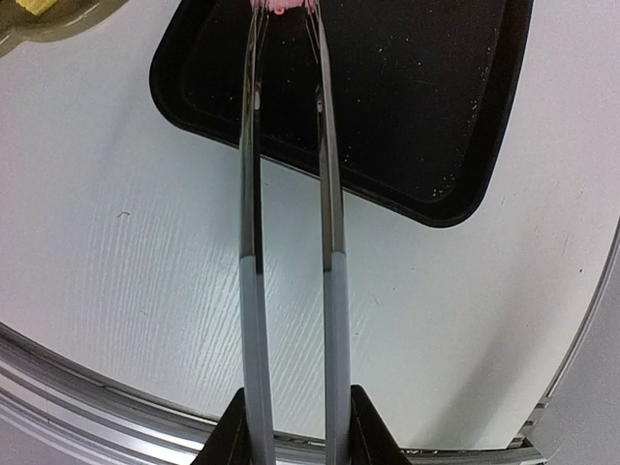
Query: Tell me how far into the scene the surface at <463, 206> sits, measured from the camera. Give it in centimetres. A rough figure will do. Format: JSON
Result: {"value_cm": 22}
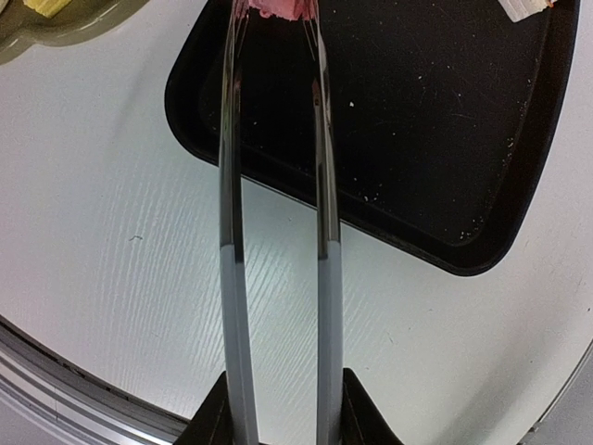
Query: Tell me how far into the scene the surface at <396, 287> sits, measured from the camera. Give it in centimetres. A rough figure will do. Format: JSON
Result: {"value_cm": 21}
